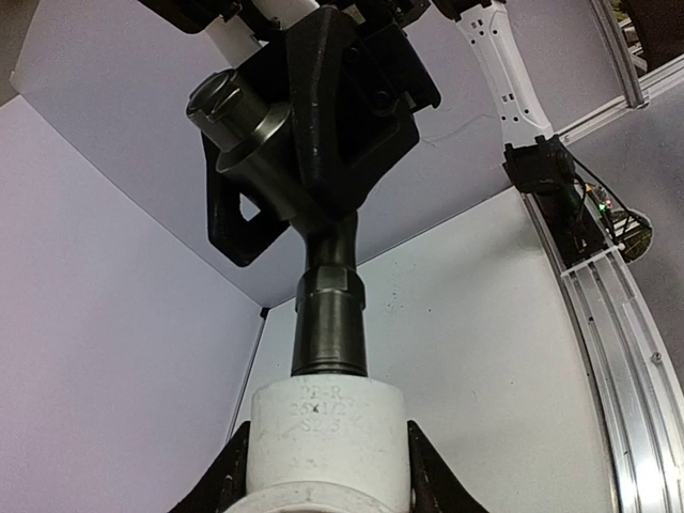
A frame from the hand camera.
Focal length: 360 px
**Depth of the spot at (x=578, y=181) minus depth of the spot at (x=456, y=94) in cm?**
-11.5 cm

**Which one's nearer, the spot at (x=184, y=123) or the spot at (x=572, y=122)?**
the spot at (x=572, y=122)

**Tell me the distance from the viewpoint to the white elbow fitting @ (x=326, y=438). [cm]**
6.0 cm

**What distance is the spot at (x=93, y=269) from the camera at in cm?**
69.0 cm

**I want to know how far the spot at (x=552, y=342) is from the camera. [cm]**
39.5 cm

